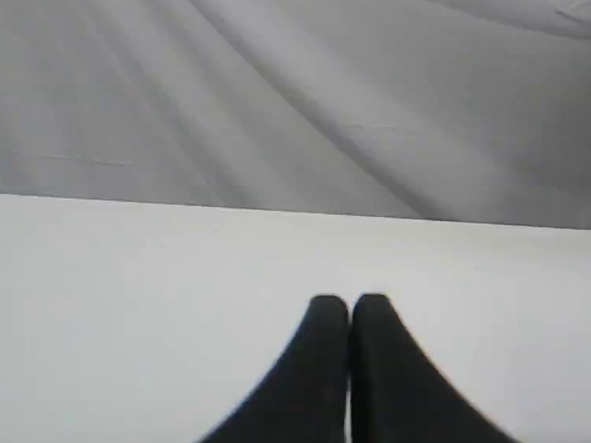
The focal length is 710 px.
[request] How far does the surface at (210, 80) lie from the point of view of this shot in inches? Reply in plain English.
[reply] About 32.9 in.
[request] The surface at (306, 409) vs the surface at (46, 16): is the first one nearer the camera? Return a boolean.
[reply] True
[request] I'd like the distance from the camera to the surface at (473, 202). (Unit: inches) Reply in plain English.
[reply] I'd estimate 34.4 in.
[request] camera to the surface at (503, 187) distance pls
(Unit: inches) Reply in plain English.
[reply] About 34.0 in from the camera.
